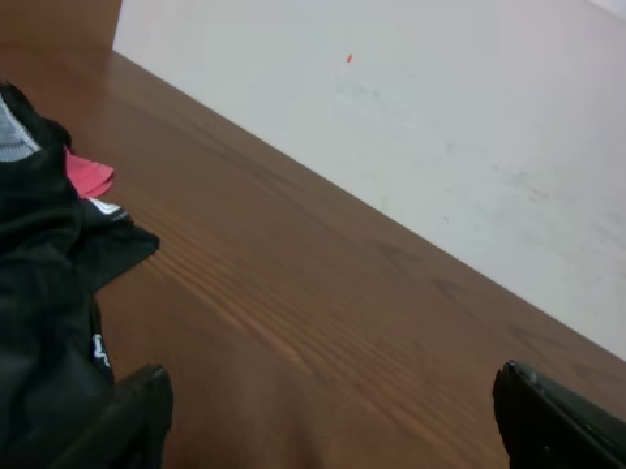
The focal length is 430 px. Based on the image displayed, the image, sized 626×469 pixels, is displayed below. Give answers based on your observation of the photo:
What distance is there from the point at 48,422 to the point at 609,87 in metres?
0.623

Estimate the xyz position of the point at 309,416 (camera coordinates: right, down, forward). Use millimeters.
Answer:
(-2, 129, 299)

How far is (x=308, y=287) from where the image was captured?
0.417 m

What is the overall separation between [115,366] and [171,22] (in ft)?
1.822

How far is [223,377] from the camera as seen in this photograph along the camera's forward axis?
11.65 inches

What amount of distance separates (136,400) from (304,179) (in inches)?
21.64

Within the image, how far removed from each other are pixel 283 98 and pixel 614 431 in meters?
0.621

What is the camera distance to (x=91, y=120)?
0.493 meters

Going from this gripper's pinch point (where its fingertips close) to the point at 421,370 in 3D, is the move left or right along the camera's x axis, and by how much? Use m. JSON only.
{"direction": "right", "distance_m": 0.098}

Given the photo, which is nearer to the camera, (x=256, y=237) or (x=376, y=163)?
(x=256, y=237)

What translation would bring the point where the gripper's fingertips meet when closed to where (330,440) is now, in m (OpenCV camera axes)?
(0.008, 0.109, 0.195)

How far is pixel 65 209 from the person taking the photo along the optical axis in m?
0.322

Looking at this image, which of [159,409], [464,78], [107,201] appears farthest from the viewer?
[464,78]

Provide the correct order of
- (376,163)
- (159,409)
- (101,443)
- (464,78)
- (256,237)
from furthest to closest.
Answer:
1. (376,163)
2. (464,78)
3. (256,237)
4. (159,409)
5. (101,443)

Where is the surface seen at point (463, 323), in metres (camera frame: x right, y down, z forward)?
(0.177, 0.105, 0.486)

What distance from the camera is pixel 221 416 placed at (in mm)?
272

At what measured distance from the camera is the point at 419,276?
20.85 inches

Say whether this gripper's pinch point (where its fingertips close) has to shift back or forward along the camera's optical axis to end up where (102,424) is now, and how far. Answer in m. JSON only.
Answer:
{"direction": "back", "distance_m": 0.024}

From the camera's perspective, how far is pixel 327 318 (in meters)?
0.391

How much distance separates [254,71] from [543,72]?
1.283 ft

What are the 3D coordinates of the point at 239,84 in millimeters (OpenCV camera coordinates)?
(-110, -227, 644)

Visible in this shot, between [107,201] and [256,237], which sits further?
[256,237]

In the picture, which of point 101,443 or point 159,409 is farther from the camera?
point 159,409

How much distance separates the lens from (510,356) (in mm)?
472

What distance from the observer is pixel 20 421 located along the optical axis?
8.56 inches

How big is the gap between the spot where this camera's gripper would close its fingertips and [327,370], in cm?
25.7

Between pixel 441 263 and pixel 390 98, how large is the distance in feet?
0.791
